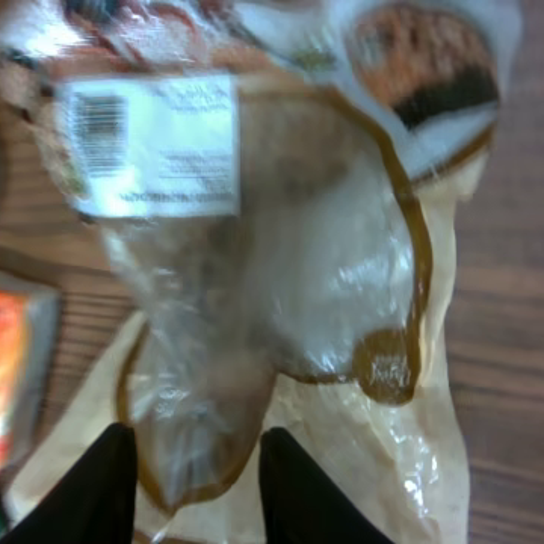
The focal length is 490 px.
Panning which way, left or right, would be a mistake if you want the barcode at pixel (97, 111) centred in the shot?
Right
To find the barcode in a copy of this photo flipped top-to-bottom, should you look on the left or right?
Left
